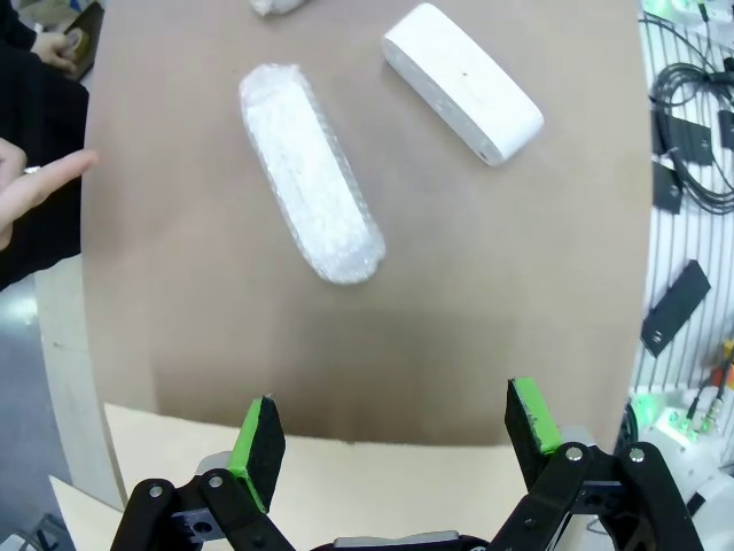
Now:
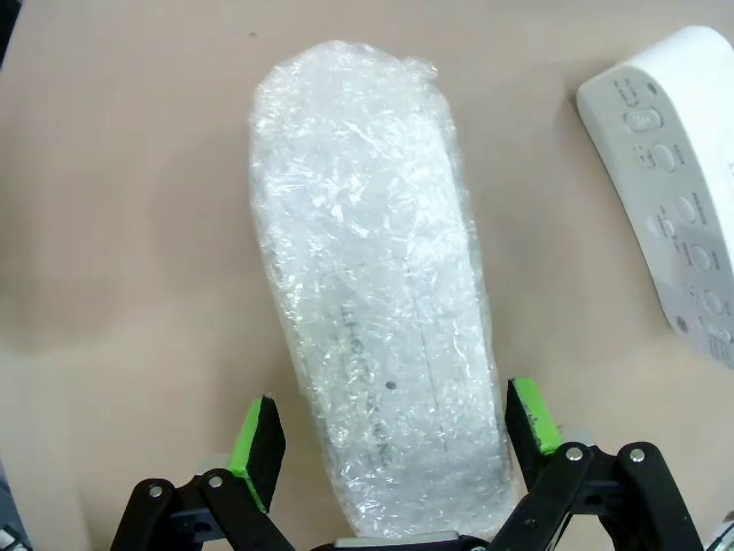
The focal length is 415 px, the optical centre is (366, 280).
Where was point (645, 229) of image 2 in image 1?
[438, 110]
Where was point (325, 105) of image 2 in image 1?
[260, 86]
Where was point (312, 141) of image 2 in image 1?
[258, 97]
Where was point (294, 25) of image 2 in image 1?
[250, 63]
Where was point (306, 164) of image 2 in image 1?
[258, 105]
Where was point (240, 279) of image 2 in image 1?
[244, 183]
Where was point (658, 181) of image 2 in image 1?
[422, 82]
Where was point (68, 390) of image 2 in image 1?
[149, 279]
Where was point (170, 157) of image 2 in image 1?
[202, 134]
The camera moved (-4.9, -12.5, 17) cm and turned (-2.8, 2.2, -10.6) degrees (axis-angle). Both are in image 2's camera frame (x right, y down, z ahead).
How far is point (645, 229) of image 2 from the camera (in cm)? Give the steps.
In image 1: (438, 110)
Lens distortion: too large to triangulate
Depth ≈ 15.5 cm
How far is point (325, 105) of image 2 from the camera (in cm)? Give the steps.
In image 1: (260, 86)
Lens distortion: too large to triangulate
Depth ≈ 9.1 cm
